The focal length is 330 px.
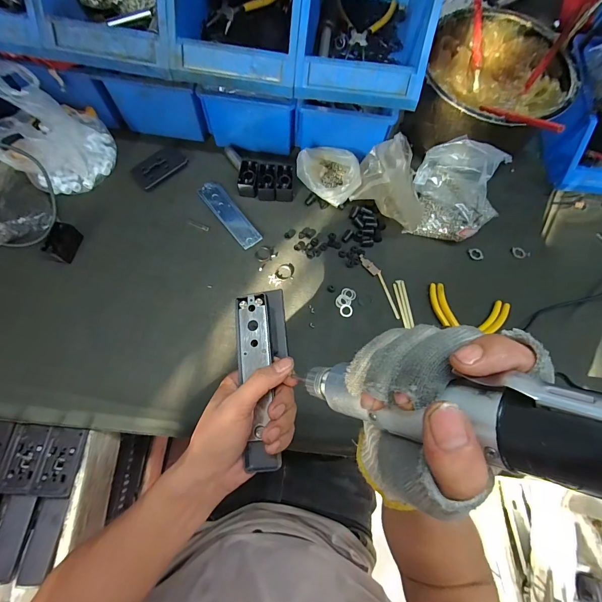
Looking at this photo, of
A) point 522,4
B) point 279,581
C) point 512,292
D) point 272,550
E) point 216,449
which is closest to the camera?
point 216,449

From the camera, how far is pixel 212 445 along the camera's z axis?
291mm

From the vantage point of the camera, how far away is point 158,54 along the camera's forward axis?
0.406 meters

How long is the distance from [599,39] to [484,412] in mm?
718

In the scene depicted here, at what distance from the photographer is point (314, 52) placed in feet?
1.534

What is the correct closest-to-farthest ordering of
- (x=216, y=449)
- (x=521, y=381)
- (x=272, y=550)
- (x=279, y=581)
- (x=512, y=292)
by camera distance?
1. (x=521, y=381)
2. (x=216, y=449)
3. (x=279, y=581)
4. (x=272, y=550)
5. (x=512, y=292)

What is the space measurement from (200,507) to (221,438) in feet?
0.258

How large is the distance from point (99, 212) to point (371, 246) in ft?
1.477

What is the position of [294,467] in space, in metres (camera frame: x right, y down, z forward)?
(-0.010, 0.257, 0.519)

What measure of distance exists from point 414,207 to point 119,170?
49.2 centimetres

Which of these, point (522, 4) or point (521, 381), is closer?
point (521, 381)

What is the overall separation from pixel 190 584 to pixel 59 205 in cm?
57.6

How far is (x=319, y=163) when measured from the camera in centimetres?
57.9

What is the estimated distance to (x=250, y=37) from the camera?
0.465 meters

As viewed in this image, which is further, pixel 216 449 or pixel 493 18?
pixel 493 18

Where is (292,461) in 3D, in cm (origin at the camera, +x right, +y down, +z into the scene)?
(-1.4, 24.9, 52.0)

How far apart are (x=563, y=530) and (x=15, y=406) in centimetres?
82.0

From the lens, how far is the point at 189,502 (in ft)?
0.998

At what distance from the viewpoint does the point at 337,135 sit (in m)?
0.540

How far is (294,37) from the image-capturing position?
386 mm

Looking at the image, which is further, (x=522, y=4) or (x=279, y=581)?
(x=522, y=4)

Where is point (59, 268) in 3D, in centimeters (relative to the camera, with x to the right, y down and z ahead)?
(-36.7, -4.9, 50.9)

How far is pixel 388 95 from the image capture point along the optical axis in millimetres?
410
